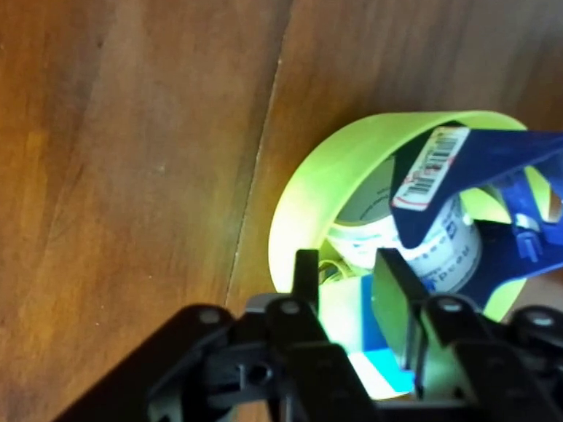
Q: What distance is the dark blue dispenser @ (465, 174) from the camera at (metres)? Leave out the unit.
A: 0.174
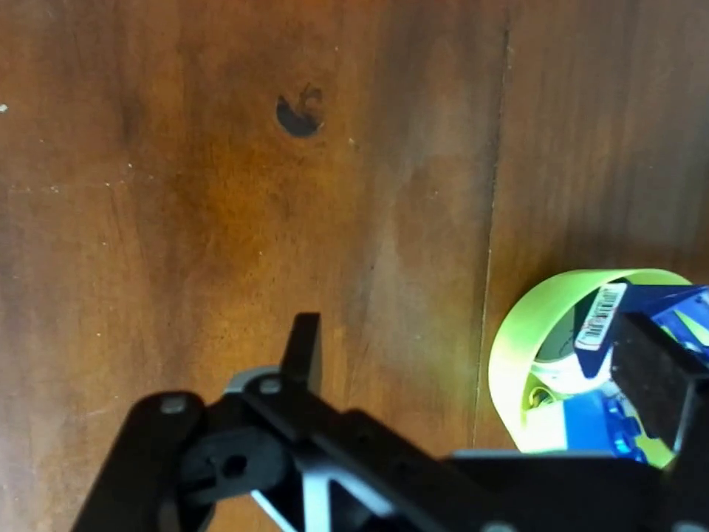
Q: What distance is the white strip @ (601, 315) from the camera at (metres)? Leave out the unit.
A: 0.236
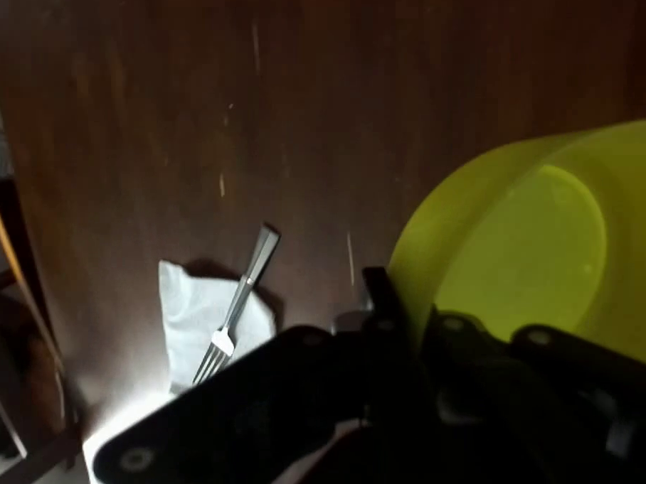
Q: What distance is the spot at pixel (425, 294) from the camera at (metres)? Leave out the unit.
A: 0.132
